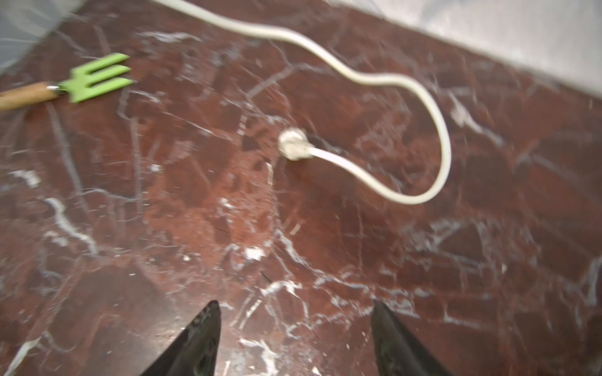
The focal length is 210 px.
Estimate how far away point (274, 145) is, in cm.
27.3
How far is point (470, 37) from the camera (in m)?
0.300
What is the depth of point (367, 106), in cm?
27.7
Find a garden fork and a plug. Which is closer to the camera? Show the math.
Garden fork: at (97, 77), depth ~ 33.3 cm
Plug: at (293, 148), depth ~ 25.7 cm
Compare the depths: 25.7 < 33.3
Closer to the camera: plug
